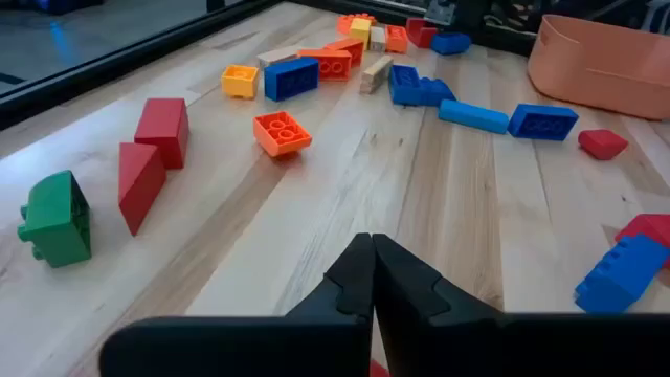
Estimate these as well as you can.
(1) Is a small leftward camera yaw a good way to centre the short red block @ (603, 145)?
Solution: no
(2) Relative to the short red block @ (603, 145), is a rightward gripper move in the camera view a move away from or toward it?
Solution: toward
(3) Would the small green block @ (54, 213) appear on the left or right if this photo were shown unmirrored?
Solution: left
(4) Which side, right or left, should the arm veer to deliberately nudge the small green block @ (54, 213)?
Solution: left
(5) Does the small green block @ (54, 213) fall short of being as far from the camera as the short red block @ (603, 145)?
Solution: yes
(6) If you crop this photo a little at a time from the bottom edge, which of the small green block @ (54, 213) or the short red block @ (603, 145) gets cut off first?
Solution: the small green block
